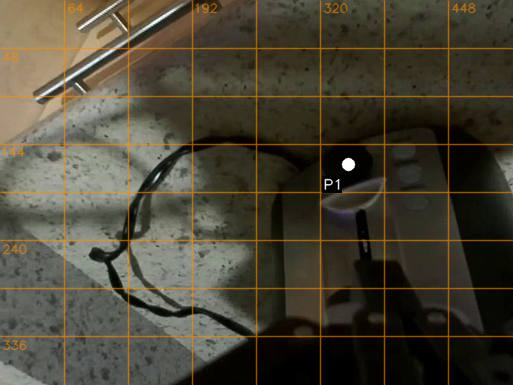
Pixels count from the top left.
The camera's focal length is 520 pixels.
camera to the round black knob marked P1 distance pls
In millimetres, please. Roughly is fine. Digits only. 297
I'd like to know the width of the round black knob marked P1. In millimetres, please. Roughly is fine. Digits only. 29
